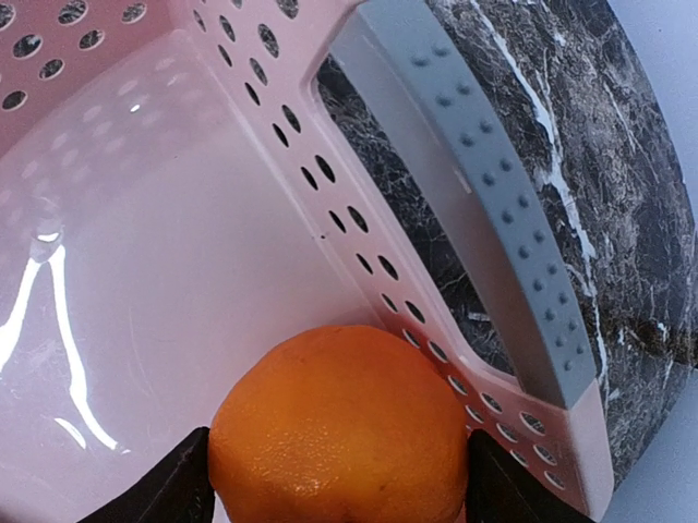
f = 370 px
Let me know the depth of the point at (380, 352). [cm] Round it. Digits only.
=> 9
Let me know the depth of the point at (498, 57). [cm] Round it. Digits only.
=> 14
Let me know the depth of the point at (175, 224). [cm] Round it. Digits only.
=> 11
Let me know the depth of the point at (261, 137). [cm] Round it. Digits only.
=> 11
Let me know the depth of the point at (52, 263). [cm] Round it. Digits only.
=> 10
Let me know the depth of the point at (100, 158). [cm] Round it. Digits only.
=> 10
